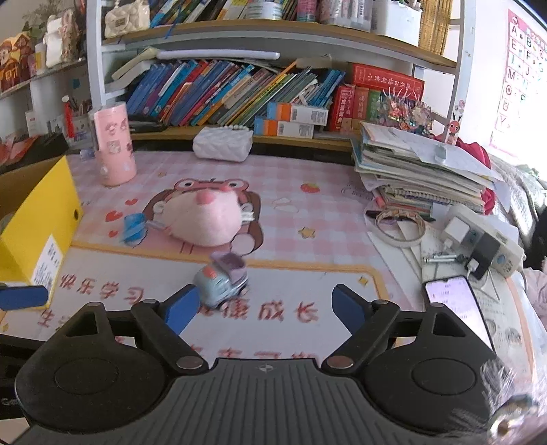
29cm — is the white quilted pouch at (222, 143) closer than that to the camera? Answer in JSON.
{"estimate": false}
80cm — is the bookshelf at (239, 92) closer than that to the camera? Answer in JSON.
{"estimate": true}
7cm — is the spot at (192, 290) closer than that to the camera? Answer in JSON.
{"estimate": false}
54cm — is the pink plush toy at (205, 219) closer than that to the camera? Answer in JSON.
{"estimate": true}
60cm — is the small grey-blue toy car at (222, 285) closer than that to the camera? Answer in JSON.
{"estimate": true}
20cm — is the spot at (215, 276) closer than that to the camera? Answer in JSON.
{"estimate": false}
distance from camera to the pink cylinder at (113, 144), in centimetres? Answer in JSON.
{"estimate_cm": 41.4}
